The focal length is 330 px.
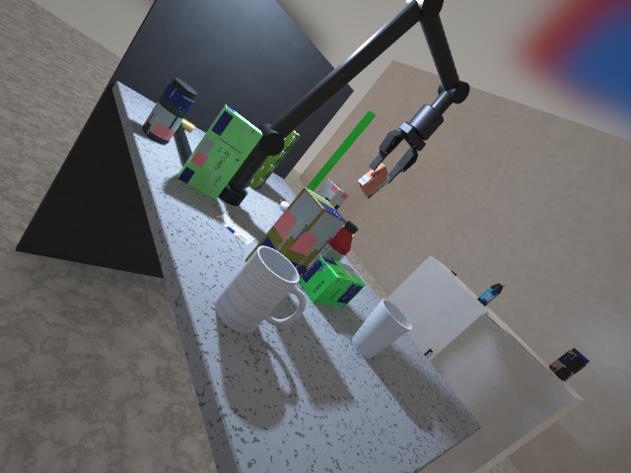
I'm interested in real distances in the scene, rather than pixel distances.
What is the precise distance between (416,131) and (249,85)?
0.591 m

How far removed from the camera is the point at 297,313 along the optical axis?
1.503 ft

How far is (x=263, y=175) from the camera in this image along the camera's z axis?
38.70 inches

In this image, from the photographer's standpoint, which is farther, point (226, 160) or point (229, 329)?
point (226, 160)

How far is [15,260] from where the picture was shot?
3.489ft

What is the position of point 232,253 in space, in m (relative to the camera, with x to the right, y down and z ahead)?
(-0.150, 0.031, 0.594)

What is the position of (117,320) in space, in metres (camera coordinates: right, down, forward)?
(-0.687, 0.293, 1.147)

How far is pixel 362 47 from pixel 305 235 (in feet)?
1.477

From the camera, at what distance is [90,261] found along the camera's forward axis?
49.08 inches

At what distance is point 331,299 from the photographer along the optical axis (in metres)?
0.696

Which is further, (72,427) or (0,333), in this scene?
(0,333)

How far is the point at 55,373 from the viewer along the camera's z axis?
35.00 inches

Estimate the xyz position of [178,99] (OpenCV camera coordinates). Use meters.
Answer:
(-0.302, -0.304, 0.728)

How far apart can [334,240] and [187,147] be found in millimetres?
432

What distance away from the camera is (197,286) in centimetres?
45.5

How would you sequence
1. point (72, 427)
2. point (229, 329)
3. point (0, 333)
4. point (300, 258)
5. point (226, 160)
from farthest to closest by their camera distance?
1. point (0, 333)
2. point (72, 427)
3. point (226, 160)
4. point (300, 258)
5. point (229, 329)

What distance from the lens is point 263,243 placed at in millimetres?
588

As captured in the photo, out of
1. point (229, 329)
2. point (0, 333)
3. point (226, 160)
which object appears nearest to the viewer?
point (229, 329)

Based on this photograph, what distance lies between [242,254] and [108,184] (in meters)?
0.761

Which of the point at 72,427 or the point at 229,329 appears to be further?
the point at 72,427

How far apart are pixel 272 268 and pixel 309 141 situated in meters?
1.009

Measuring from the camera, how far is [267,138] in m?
0.718

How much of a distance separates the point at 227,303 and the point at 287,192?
2.918 feet
